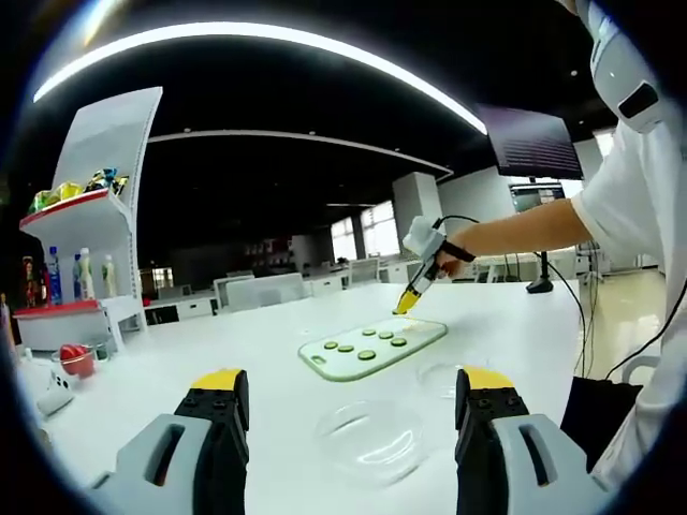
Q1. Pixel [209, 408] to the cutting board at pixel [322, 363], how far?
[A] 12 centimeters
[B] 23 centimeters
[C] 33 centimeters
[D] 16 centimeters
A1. C

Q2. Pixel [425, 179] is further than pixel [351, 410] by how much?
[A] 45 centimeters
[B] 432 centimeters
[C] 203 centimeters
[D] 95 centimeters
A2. B

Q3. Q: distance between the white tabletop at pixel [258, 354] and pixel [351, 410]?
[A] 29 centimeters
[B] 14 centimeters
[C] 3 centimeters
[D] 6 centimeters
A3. A

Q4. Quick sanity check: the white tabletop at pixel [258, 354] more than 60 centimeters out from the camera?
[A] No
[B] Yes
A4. A

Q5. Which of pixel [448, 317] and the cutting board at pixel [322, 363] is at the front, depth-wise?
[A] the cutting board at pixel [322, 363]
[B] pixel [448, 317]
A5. A

